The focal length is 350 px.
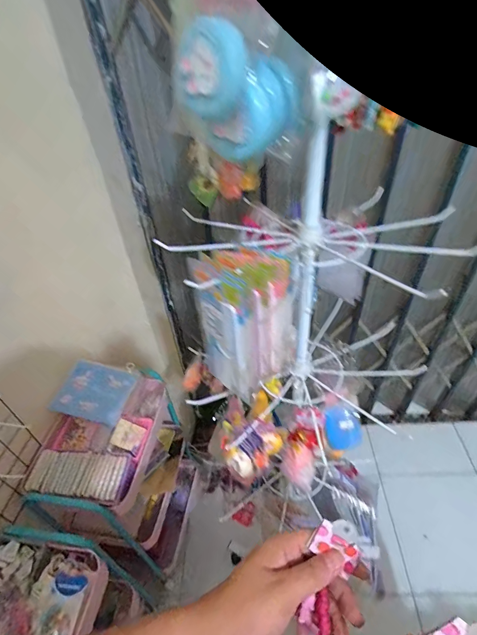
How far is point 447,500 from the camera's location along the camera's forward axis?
138.2cm

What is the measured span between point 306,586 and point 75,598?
1.977ft

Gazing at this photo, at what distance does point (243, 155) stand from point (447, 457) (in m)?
1.686

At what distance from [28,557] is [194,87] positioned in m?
0.924

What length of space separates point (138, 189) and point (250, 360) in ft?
2.121

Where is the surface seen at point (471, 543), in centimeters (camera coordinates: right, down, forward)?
(82.8, 80.6, 124.6)

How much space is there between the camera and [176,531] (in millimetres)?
1226

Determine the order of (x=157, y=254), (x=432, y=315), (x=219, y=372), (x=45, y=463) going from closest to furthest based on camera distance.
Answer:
(x=219, y=372) → (x=45, y=463) → (x=157, y=254) → (x=432, y=315)

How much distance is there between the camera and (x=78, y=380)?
97.0 cm

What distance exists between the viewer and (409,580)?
112.0cm

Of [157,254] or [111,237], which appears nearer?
[111,237]

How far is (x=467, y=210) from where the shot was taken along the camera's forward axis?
92.4 cm

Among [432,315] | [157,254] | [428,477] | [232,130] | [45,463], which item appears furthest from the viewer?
[428,477]

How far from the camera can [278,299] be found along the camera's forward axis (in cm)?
41.3

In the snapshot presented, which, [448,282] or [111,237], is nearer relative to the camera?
[111,237]

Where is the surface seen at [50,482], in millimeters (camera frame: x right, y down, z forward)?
(-441, 386, 827)

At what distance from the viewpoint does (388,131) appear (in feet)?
1.281

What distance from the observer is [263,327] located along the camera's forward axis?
1.406 feet

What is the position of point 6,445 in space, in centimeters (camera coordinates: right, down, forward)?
(-52.4, 28.8, 79.4)

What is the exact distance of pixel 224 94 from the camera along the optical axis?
0.848ft

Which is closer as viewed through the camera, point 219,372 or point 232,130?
point 232,130

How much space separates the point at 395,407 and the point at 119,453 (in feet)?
3.872

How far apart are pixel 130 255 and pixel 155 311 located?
0.219 meters
